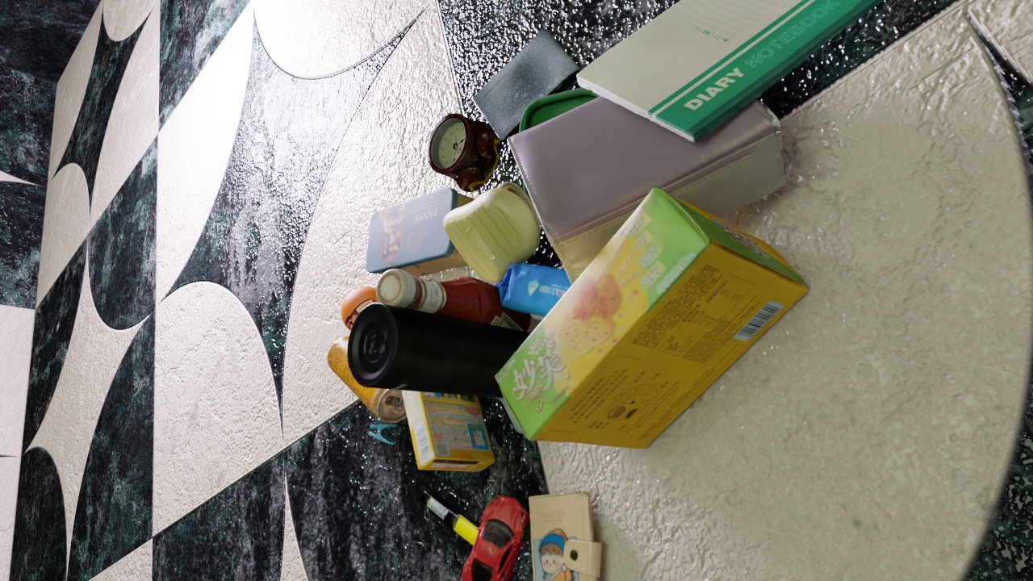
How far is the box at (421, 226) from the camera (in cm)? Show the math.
Edges: (366, 264), (466, 264)
True size ≈ 12.4 cm
Apparent size = 466 − 366 = 100 px
Focal length ≈ 740 px
Depth = focal length × true size / apparent size = 740 × 12.4 / 100 = 91.8 cm
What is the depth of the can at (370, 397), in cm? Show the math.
Edges: (331, 345), (403, 420)
True size ≈ 13.3 cm
Apparent size = √((403 − 331)² + (420 − 345)²) = 104 px
Depth = focal length × true size / apparent size = 740 × 13.3 / 104 = 94.6 cm
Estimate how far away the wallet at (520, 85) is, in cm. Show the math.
Edges: (487, 120), (563, 48)
True size ≈ 12.1 cm
Apparent size = √((563 − 487)² + (120 − 48)²) = 105 px
Depth = focal length × true size / apparent size = 740 × 12.1 / 105 = 85.3 cm
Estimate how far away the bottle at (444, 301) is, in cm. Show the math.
Edges: (376, 286), (531, 317)
True size ≈ 15.1 cm
Apparent size = √((531 − 376)² + (317 − 286)²) = 158 px
Depth = focal length × true size / apparent size = 740 × 15.1 / 158 = 70.7 cm
